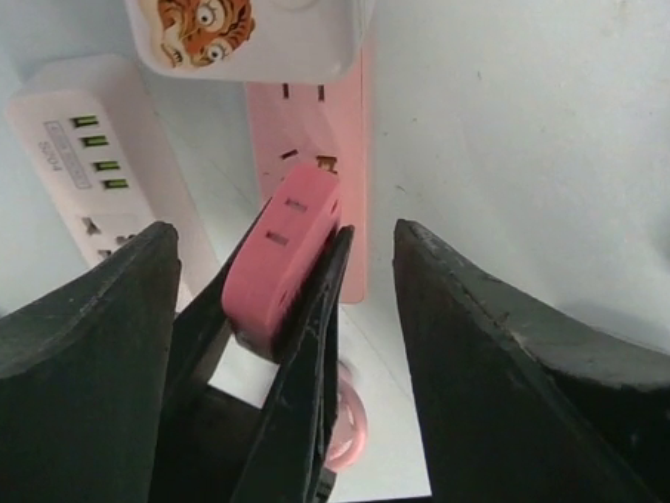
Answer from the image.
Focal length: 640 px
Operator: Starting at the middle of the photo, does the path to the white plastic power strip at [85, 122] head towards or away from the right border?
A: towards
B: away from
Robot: B: away from
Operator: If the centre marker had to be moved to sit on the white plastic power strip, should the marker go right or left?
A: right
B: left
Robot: B: left
